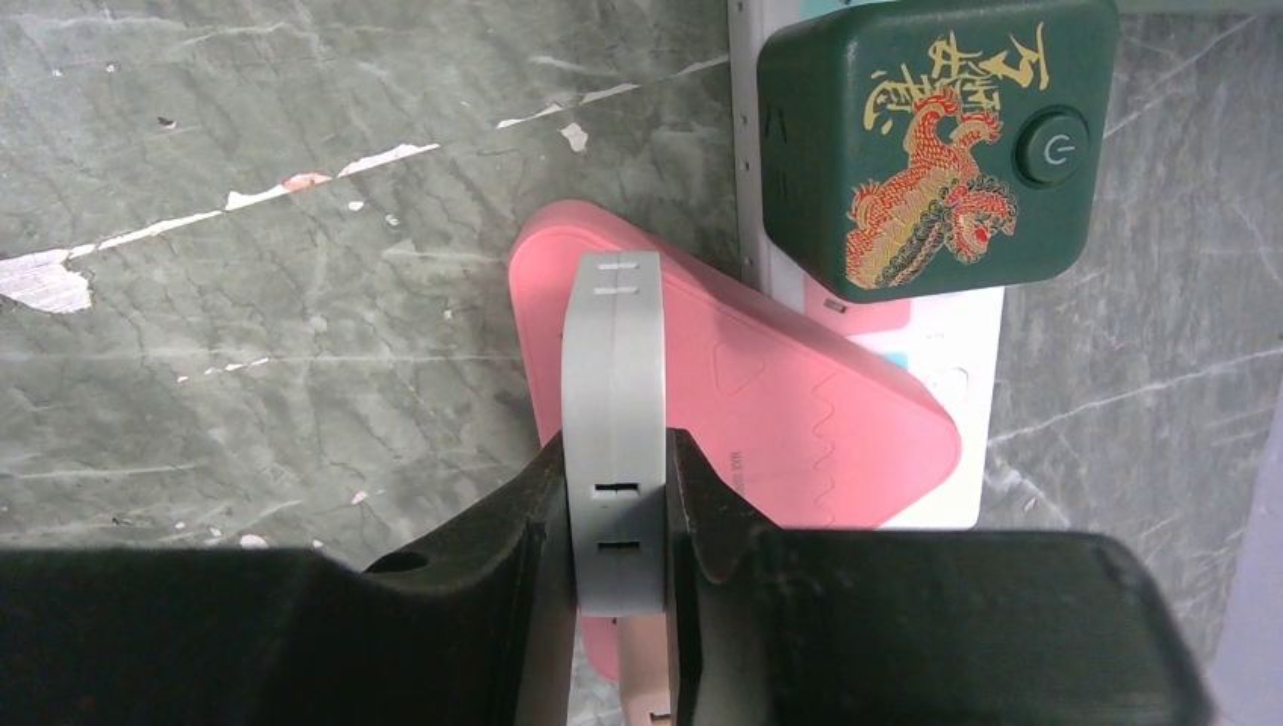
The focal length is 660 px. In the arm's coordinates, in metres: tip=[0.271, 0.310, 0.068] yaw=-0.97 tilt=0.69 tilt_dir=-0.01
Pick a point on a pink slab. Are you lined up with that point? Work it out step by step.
Pink slab: pixel (826, 434)
Going straight down, the gripper lands at: (551, 365)
Gap right in the picture ≈ 0.060 m
Gap up in the picture ≈ -0.012 m
Picture right, in the arm's axes = (cos(yaw), sin(yaw)) = (cos(-0.97), sin(-0.97)) = (0.565, -0.825)
Picture up, in the arm's axes = (-sin(yaw), cos(yaw)) = (0.825, 0.565)
Move = gap right * picture right + gap up * picture up = 0.060 * (0.565, -0.825) + (-0.012) * (0.825, 0.565) = (0.024, -0.056) m
New position = tip + move = (0.271, 0.310) + (0.024, -0.056) = (0.295, 0.254) m
Length of the move = sqrt(0.024^2 + (-0.056)^2) = 0.061 m
Lined up (within 0.02 m)? 0.061 >= 0.02, so no
